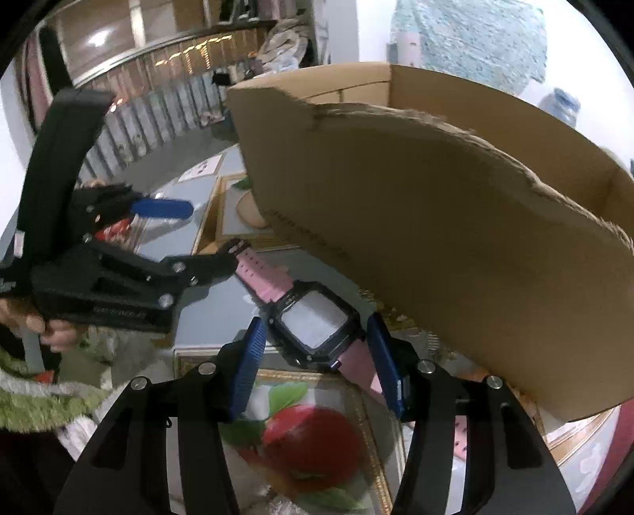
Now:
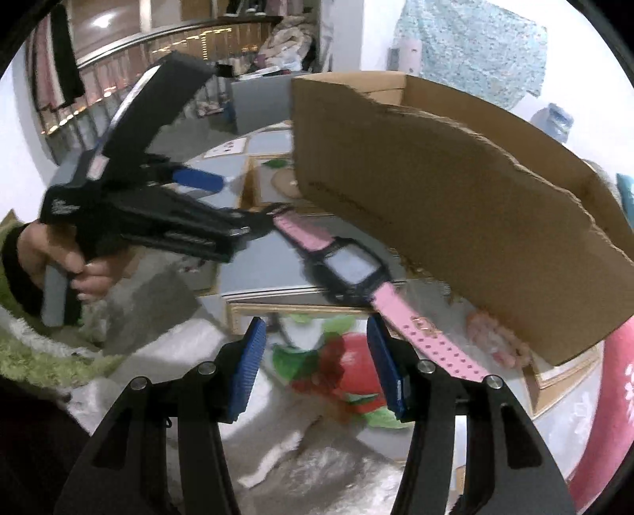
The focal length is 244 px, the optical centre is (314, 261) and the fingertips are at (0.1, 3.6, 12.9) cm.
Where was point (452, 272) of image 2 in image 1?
[440, 319]
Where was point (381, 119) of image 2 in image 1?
[321, 123]
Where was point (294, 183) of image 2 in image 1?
[256, 210]
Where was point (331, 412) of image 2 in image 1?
[278, 487]
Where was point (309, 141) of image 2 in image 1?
[259, 161]
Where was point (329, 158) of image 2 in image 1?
[282, 182]
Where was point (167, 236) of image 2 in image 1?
[96, 311]
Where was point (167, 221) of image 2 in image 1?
[87, 300]
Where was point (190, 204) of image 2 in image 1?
[123, 265]
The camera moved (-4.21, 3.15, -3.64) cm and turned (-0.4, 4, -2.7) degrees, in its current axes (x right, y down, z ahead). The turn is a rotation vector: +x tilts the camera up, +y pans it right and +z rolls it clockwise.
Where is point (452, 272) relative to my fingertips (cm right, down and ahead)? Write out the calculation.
Match in image 1: (440, 319)
Lens distortion: too large to triangulate
Depth ≈ 15.9 cm
Right of the camera ≈ 10.2 cm
Down from the camera ≈ 0.8 cm
From the fingertips = (right, down, depth) - fingertips = (10.2, 0.8, 15.9) - (0.1, 3.6, 12.9) = (10.1, -2.8, 3.0) cm
Between the fingers? no
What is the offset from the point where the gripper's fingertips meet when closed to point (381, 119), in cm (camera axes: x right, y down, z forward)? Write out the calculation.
Match in image 1: (321, 123)
Lens distortion: too large to triangulate
Depth ≈ 12.3 cm
Right of the camera ≈ 4.0 cm
Down from the camera ≈ -8.5 cm
From the fingertips = (right, down, depth) - fingertips = (4.0, -8.5, 12.3) - (0.1, 3.6, 12.9) = (3.9, -12.1, -0.6) cm
Between the fingers? no
